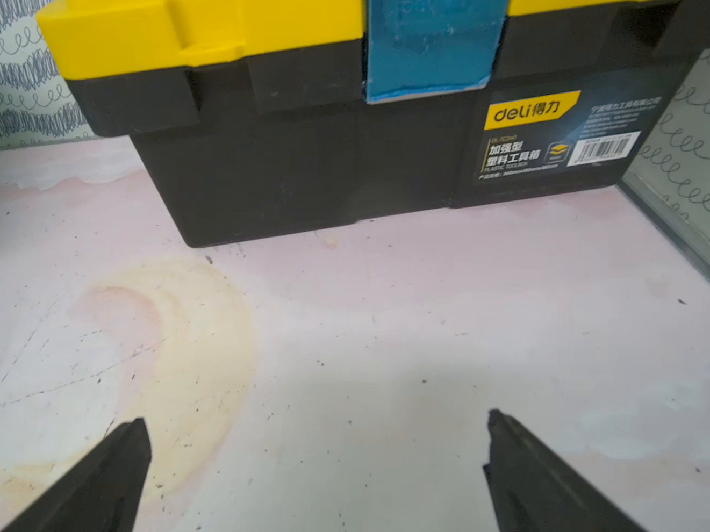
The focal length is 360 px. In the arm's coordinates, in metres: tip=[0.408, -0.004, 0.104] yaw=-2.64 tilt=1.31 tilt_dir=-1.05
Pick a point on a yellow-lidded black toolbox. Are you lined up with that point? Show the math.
Yellow-lidded black toolbox: pixel (359, 84)
Where the gripper would land if lowered vertically: (330, 525)
Gap right in the picture ~ 0.025 m
Gap up in the picture ~ 0.143 m
Picture right, in the arm's axes = (cos(yaw), sin(yaw)) = (cos(-2.64), sin(-2.64)) = (-0.877, -0.481)
Picture up, in the arm's axes = (-sin(yaw), cos(yaw)) = (0.481, -0.877)
Move = gap right * picture right + gap up * picture up = 0.025 * (-0.877, -0.481) + 0.143 * (0.481, -0.877) = (0.047, -0.137) m
Goal = tip + move = (0.408, -0.004) + (0.047, -0.137) = (0.455, -0.141) m
Distance to move = sqrt(0.047**2 + (-0.137)**2) = 0.145 m
Lined up (within 0.02 m)? 0.145 >= 0.02, so no
